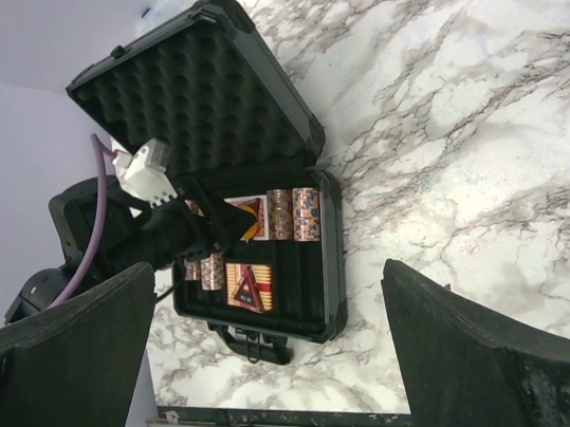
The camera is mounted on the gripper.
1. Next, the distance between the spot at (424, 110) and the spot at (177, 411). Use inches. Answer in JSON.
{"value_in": 27.9}
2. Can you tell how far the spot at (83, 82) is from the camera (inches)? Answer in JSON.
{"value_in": 21.7}
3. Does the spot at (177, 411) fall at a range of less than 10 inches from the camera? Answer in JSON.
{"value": false}
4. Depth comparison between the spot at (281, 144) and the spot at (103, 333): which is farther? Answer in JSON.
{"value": "spot at (281, 144)"}
